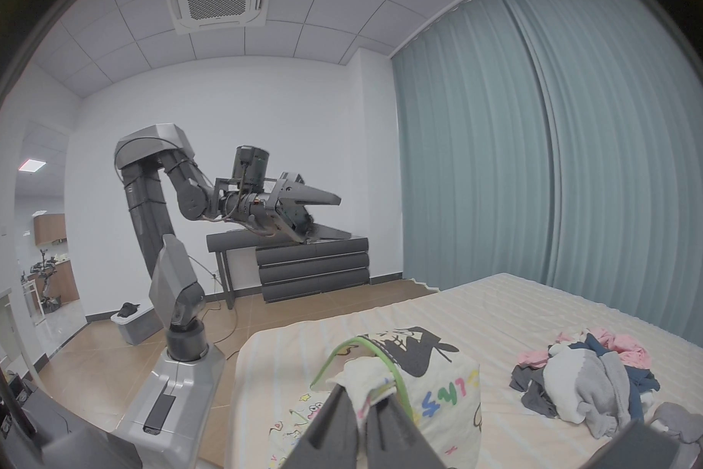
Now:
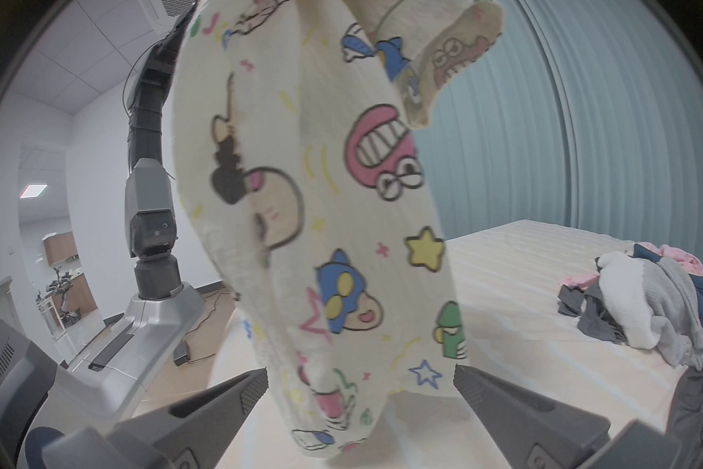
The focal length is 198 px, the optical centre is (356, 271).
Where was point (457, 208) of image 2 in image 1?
[443, 249]
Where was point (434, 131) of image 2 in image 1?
[430, 174]
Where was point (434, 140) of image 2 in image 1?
[428, 182]
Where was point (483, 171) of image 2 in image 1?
[471, 218]
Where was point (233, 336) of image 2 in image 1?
[249, 387]
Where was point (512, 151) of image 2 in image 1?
[500, 204]
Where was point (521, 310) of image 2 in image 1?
[480, 382]
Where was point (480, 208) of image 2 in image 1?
[465, 252]
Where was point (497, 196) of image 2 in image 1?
[482, 243]
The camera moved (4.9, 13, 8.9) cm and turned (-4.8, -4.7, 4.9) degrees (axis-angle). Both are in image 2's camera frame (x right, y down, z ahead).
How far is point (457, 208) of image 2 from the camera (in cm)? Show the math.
Match in image 1: (443, 249)
Lens distortion: too large to triangulate
Estimated depth ≈ 164.4 cm
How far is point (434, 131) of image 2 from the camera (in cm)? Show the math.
Match in image 1: (430, 174)
Lens distortion: too large to triangulate
Estimated depth ≈ 151.5 cm
